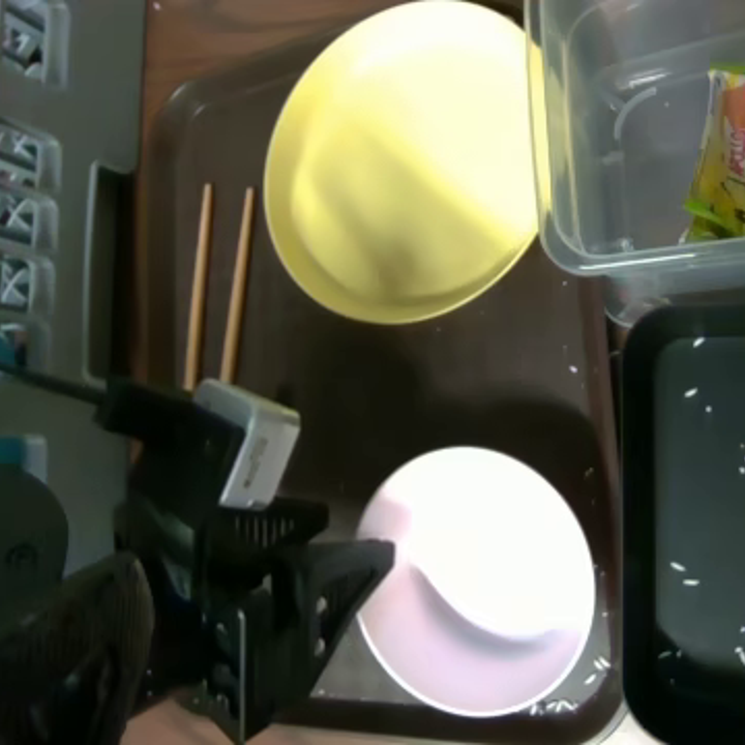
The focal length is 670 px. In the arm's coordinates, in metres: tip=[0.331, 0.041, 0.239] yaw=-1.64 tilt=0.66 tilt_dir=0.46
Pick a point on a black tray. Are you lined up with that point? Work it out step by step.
Black tray: at (700, 505)
Spot straight below the gripper: (663, 505)
Error right in the image ≈ 0.017 m
Error up in the image ≈ 0.000 m
Image right, in the arm's axes = (cos(yaw), sin(yaw)) = (cos(-1.64), sin(-1.64)) = (-0.069, -0.998)
Image up, in the arm's axes = (-sin(yaw), cos(yaw)) = (0.998, -0.069)
Move = error right × image right + error up × image up = 0.017 × (-0.069, -0.998) + 0.000 × (0.998, -0.069) = (-0.001, -0.017) m
Goal = tip + move = (0.331, 0.041) + (-0.001, -0.017) = (0.330, 0.024) m
Distance to move = √((-0.001)² + (-0.017)²) = 0.017 m
Lined up (within 0.02 m)? 0.017 < 0.02, so yes
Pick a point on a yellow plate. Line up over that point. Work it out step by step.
Yellow plate: at (398, 187)
Spot straight below the gripper: (663, 505)
Error right in the image ≈ -0.143 m
Error up in the image ≈ 0.178 m
Image right, in the arm's axes = (cos(yaw), sin(yaw)) = (cos(-1.64), sin(-1.64)) = (-0.069, -0.998)
Image up, in the arm's axes = (-sin(yaw), cos(yaw)) = (0.998, -0.069)
Move = error right × image right + error up × image up = -0.143 × (-0.069, -0.998) + 0.178 × (0.998, -0.069) = (0.188, 0.130) m
Goal = tip + move = (0.331, 0.041) + (0.188, 0.130) = (0.519, 0.171) m
Distance to move = √(0.188² + 0.130²) = 0.229 m
Lined up before the move (within 0.02 m)? 0.229 ≥ 0.02, so no
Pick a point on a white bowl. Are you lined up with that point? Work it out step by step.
White bowl: at (474, 617)
Spot straight below the gripper: (663, 505)
Error right in the image ≈ -0.095 m
Error up in the image ≈ -0.061 m
Image right, in the arm's axes = (cos(yaw), sin(yaw)) = (cos(-1.64), sin(-1.64)) = (-0.069, -0.998)
Image up, in the arm's axes = (-sin(yaw), cos(yaw)) = (0.998, -0.069)
Move = error right × image right + error up × image up = -0.095 × (-0.069, -0.998) + (-0.061) × (0.998, -0.069) = (-0.054, 0.099) m
Goal = tip + move = (0.331, 0.041) + (-0.054, 0.099) = (0.277, 0.140) m
Distance to move = √((-0.054)² + 0.099²) = 0.113 m
Lined up (within 0.02 m)? 0.113 ≥ 0.02, so no
